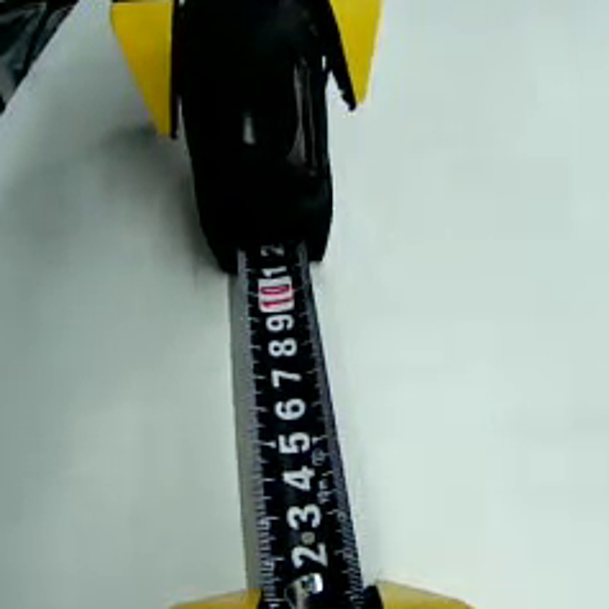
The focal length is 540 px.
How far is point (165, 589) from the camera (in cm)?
12.7
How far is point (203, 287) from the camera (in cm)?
18.3
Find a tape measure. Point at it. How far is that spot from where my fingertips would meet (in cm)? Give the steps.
Where the fingertips would meet: at (318, 585), depth ≈ 12.5 cm
Tape measure: at (295, 490), depth ≈ 13.2 cm
Forward = object depth - fingertip depth = 13.2 - 12.5 = 0.7 cm
Right of the fingertips ≈ -0.6 cm
Down from the fingertips ≈ -2.4 cm
Distance = √(forward² + right² + down²) = √(0.7² + (-0.6)² + (-2.4)²) = 2.6 cm
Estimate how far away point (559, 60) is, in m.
0.28
